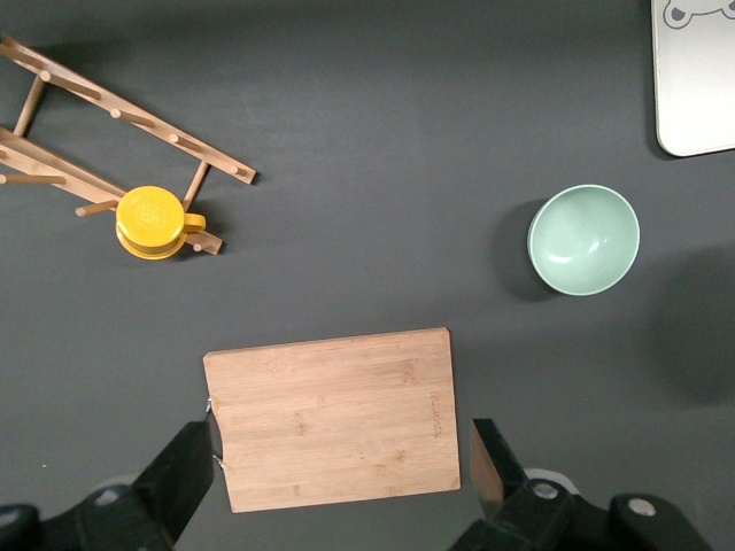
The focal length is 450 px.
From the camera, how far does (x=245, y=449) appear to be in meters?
0.621

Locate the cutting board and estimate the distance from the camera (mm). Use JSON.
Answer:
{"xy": [335, 417], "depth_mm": 613}

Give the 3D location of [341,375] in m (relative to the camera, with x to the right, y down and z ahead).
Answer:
(-0.040, 0.129, 0.602)

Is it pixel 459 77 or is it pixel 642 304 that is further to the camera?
pixel 642 304

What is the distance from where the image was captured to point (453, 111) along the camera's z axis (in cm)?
56.1

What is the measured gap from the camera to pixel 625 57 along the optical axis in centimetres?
55.3

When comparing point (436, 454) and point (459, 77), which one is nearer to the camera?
point (459, 77)

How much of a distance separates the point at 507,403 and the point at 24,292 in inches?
26.51

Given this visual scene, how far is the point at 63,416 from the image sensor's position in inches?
24.32

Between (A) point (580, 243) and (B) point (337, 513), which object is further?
(B) point (337, 513)

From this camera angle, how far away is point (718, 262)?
1.961 ft

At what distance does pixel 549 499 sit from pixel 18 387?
0.739 meters

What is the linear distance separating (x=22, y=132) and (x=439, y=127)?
0.521m

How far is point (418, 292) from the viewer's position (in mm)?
598

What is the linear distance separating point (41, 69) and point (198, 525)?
2.032 feet

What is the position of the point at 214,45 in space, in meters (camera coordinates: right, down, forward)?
(-0.193, -0.289, 0.542)

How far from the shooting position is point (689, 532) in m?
0.090

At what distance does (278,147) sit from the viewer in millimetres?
564
